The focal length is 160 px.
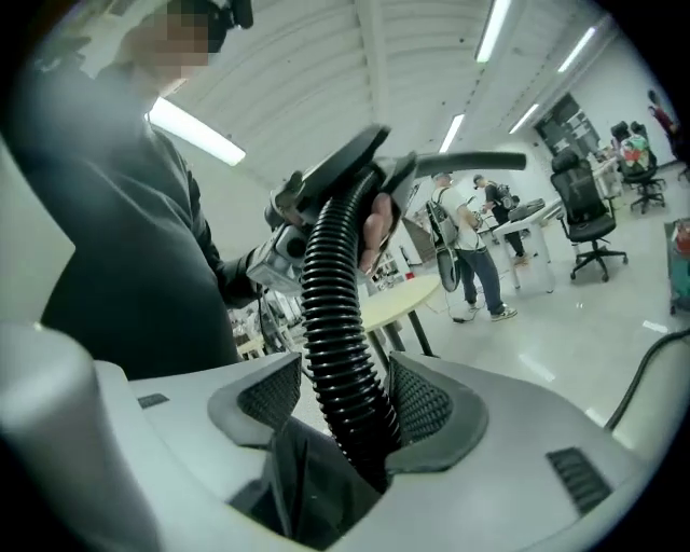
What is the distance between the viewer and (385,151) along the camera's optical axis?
106.10 inches

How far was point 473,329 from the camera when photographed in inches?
54.26

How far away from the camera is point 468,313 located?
5.607ft

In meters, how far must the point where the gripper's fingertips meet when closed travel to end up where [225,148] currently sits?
1.890

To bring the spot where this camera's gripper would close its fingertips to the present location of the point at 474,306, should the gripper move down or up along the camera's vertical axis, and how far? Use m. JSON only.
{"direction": "down", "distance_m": 0.364}

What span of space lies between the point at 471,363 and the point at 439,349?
42.2 cm

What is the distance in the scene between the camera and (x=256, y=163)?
6.082ft

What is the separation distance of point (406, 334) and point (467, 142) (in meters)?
5.191

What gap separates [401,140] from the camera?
2524 mm

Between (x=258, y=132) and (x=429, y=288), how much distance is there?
237.7 centimetres

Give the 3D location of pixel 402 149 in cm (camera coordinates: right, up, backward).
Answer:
(128.3, 260.0, -279.2)

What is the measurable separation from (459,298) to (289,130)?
3.403 m

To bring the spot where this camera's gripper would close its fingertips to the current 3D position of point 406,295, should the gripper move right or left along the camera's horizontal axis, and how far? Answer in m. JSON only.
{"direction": "right", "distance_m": 0.459}

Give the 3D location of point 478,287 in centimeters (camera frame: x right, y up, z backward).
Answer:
(216.8, -20.2, -214.0)

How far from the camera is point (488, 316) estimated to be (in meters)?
1.395

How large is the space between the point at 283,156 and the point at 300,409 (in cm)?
322.8

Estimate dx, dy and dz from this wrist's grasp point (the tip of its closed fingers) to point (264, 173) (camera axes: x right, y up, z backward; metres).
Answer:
(-1.132, 1.576, -1.991)

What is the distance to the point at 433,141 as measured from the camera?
2.770 m

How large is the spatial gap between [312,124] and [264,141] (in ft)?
2.117

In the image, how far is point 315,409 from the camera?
4.551 feet

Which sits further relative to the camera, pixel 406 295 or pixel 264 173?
pixel 264 173

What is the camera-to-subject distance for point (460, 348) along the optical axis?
1.242 m

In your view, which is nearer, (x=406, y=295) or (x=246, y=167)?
(x=406, y=295)

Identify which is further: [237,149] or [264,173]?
[264,173]

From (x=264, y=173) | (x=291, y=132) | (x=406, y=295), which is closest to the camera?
(x=406, y=295)

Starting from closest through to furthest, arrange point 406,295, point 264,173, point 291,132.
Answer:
point 406,295 → point 291,132 → point 264,173

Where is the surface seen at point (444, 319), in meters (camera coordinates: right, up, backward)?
(1.378, -0.599, -1.921)
